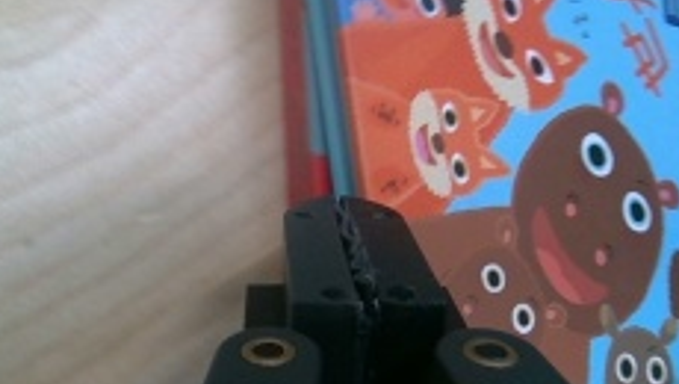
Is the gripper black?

Yes, it's black.

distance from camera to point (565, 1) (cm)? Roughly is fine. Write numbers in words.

seventeen centimetres

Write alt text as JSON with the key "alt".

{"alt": "A black gripper over a pale wooden surface beside a colorful cover with cartoon animals on a blue background."}

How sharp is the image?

The image is somewhat soft and blurry, with little fine detail.

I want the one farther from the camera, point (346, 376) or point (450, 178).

point (450, 178)

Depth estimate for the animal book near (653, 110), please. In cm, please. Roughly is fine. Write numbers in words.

eighteen centimetres

